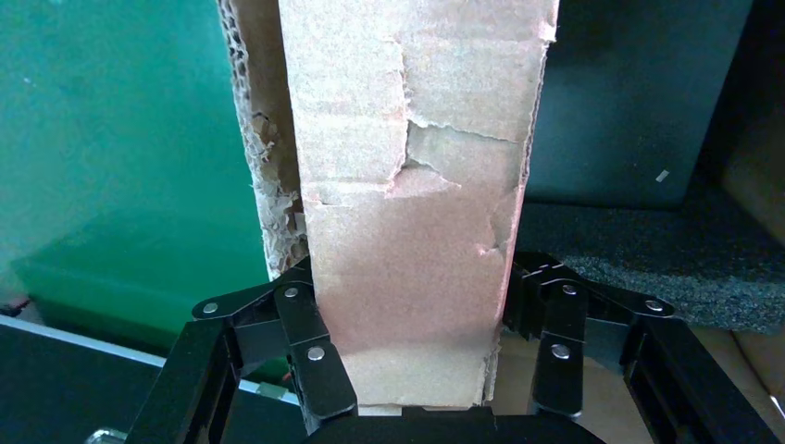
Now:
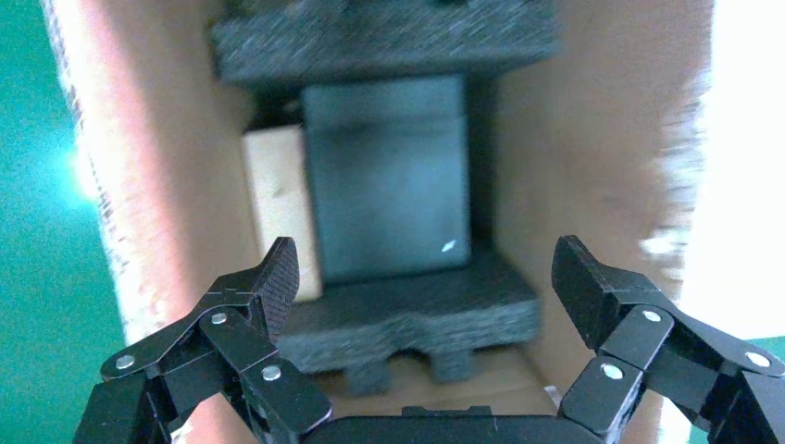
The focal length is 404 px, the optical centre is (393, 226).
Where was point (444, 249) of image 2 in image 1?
[659, 179]
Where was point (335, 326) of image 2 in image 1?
hidden
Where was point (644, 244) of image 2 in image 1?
out of view
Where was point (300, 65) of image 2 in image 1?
out of view
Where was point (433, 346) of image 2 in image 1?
hidden
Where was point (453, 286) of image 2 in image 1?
[660, 233]
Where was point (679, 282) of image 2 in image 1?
out of view
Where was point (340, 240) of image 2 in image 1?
hidden
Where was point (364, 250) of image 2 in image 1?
[545, 163]
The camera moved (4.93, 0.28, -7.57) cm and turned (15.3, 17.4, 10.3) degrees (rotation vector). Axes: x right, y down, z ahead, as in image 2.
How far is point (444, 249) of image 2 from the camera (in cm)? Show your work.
Same point in image 1: (659, 179)
Lens distortion: small
Corrected for the turn = (659, 179) rotated by (-15.3, -17.4, -10.3) degrees = (506, 256)
Shift in x = 506 - 444 = 62 px
Pixels from centre = 506 - 393 = 113 px
Depth = (focal length · move right - pixels from centre · move ahead) / shift = (404 · 4.93 - 113 · (-7.57)) / 62 = (1991.72 - (-855.41)) / 62 = 2847.13 / 62 = 45.9 cm
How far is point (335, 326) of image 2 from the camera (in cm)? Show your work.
Same point in image 1: hidden, so can't triangulate
Estimated depth ≈ 39.0 cm
